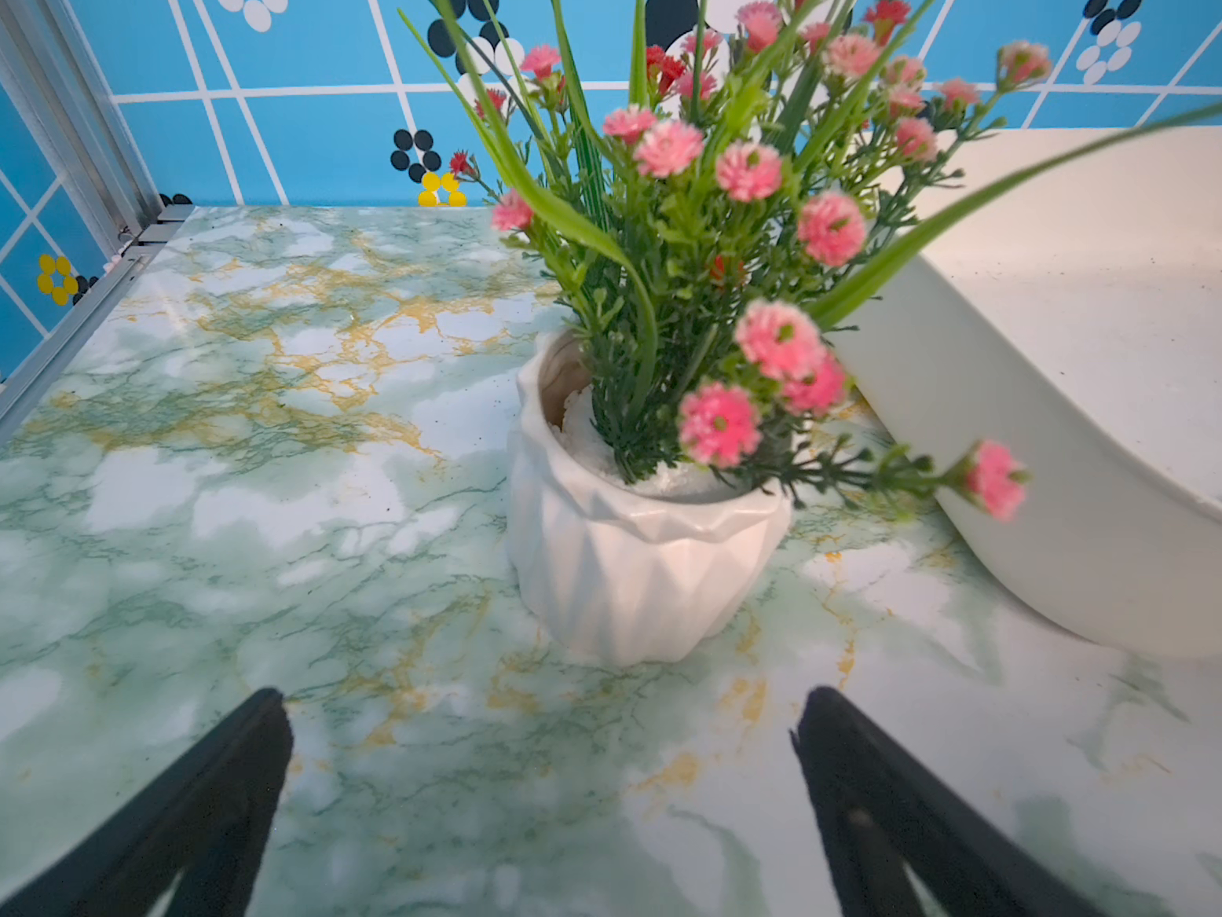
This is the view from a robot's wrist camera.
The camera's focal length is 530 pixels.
What distance is the white ribbed pot @ (637, 571) from the camera at? -> 5.6 inches.
0.9 inches of clearance, enough for the seated pink gypsophila @ (721, 437)? Yes or no? -> Yes.
How much is the distance from the white ribbed pot @ (637, 571) to the potted gypsophila @ (710, 214)? -> 3.5 inches.
Depth to the seated pink gypsophila @ (721, 437), please. -> 2.8 inches.
